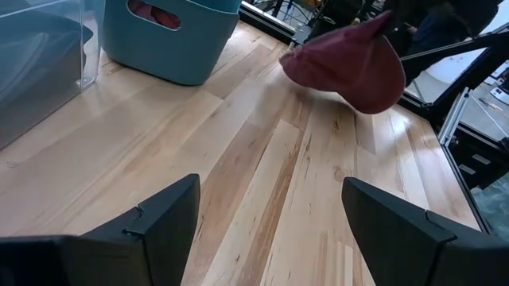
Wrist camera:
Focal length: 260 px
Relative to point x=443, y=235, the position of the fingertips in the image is higher.
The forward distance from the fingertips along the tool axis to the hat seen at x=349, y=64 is 349 mm.
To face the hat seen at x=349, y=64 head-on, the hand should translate 143 mm right and 37 mm up.
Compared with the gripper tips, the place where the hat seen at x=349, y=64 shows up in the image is higher.
